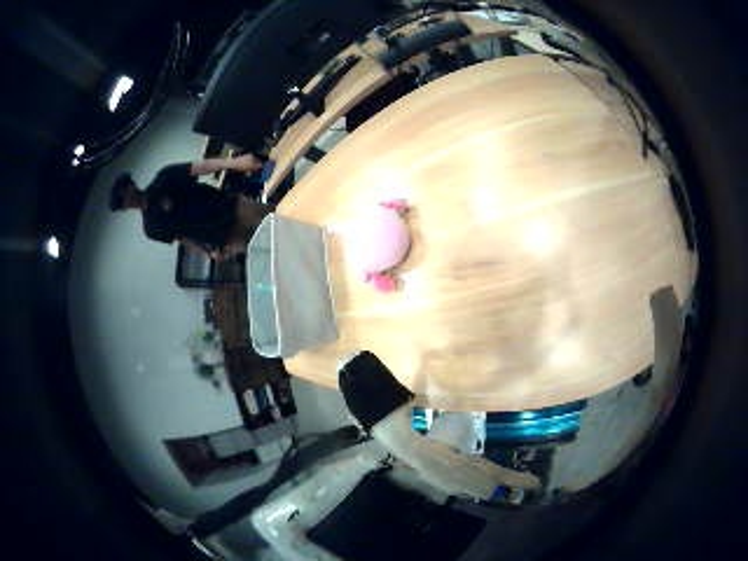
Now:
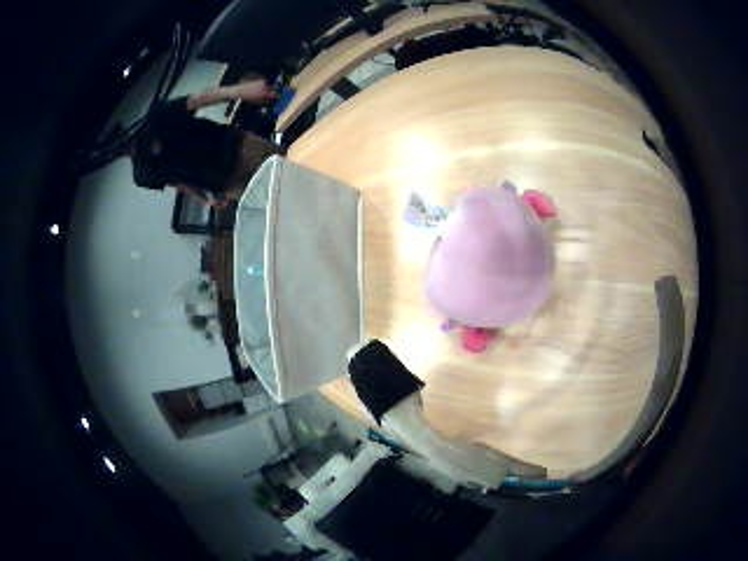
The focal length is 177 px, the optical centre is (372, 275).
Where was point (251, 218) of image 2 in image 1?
[259, 253]
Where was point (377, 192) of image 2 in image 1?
[333, 225]
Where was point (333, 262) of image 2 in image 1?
[311, 266]
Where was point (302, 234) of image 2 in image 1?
[292, 251]
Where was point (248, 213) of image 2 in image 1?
[257, 250]
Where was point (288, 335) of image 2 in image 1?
[286, 303]
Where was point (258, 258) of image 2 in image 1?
[265, 279]
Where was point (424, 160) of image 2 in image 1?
[353, 201]
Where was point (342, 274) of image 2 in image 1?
[317, 274]
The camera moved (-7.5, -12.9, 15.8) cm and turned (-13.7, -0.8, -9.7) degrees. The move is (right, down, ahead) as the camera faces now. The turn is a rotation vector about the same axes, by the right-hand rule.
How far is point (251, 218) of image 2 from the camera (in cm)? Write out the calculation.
In image 1: (259, 253)
Lens distortion: too large to triangulate
Depth by eye: about 33.8 cm
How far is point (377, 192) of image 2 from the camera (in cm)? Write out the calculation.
In image 1: (333, 225)
Lens distortion: small
With the camera's turn undone = (333, 225) rotated by (13.7, 0.8, 9.7) degrees = (345, 169)
Disparity in x = 345 - 377 = -32 px
Pixels from centre = 345 - 372 = -27 px
Depth = (focal length * move right - pixels from centre * move ahead) / disparity = (177 * (-7.5) - (-27) * 15.8) / (-32) = (-1327.5 - (-426.6)) / (-32) = -900.9 / (-32) = 28.2 cm
